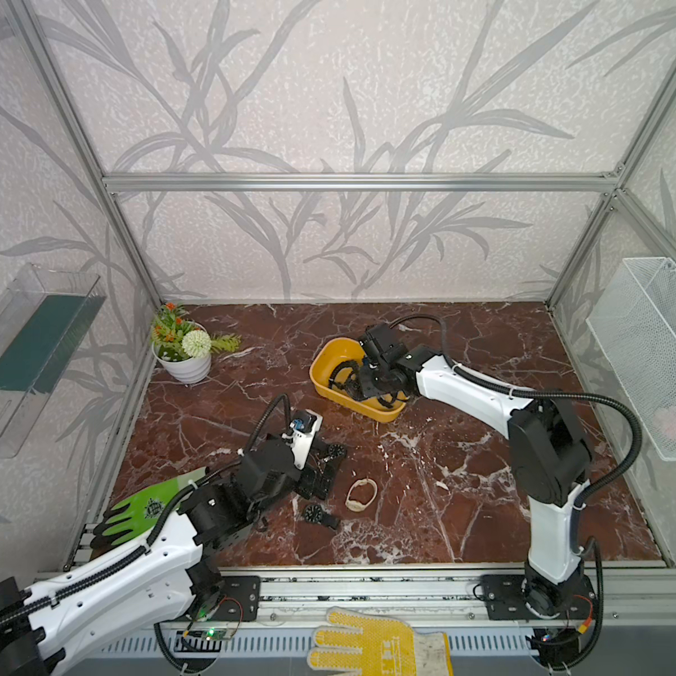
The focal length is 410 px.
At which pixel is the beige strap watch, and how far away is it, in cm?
(356, 506), 83.9 cm
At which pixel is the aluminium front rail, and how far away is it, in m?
(216, 597), 0.663 m
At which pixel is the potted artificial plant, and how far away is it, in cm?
(183, 348), 94.0 cm
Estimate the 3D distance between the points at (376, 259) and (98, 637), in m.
0.968
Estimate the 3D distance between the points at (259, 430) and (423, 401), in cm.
55.7
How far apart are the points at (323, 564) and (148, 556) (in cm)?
39.4
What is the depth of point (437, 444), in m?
0.950
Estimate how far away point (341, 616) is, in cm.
72.7
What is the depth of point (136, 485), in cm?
88.9
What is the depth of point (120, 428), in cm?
102.3
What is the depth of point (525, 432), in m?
0.498
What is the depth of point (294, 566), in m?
0.793
